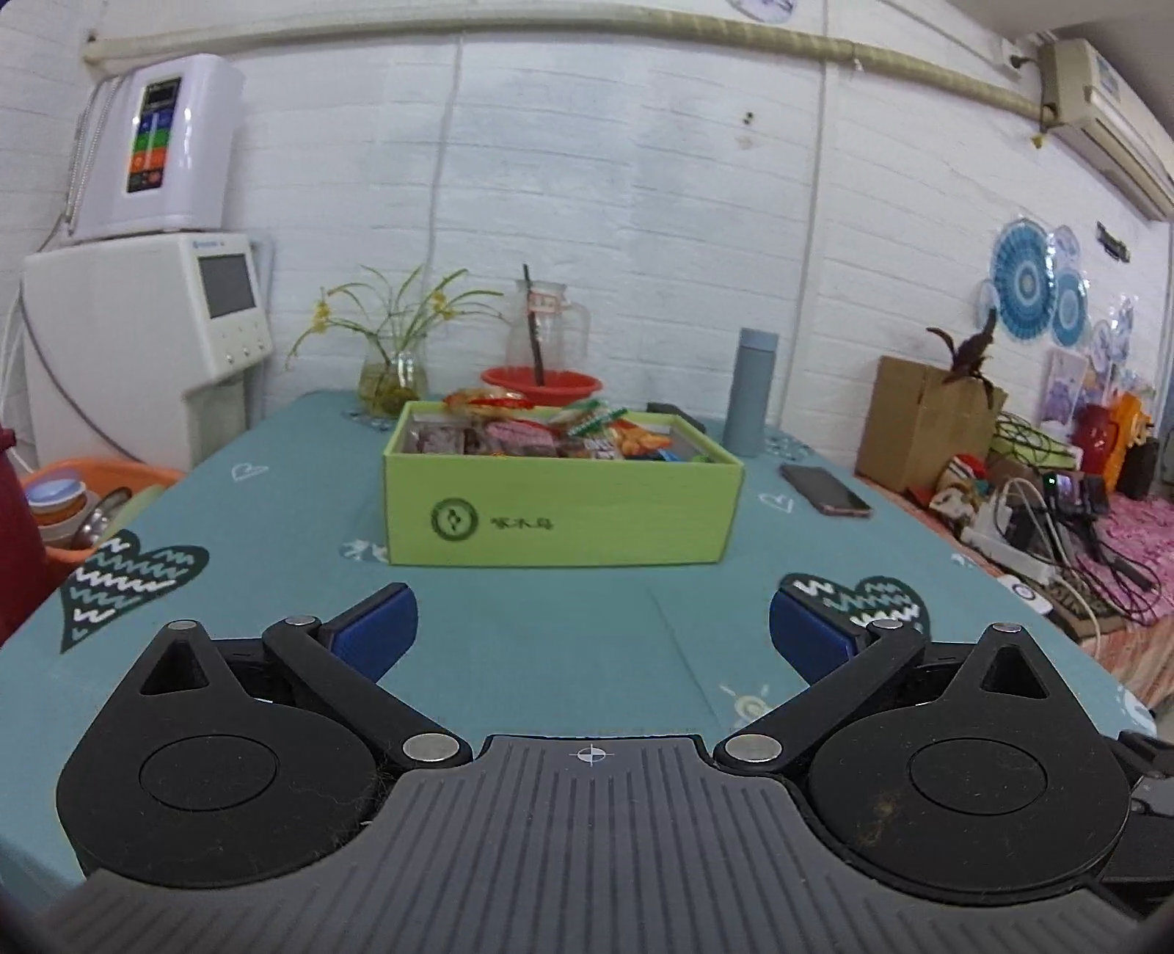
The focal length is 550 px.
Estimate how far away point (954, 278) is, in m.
0.977
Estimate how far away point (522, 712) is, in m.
0.272
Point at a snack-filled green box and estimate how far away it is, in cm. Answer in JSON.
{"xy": [562, 510], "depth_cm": 40.7}
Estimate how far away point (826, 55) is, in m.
0.753
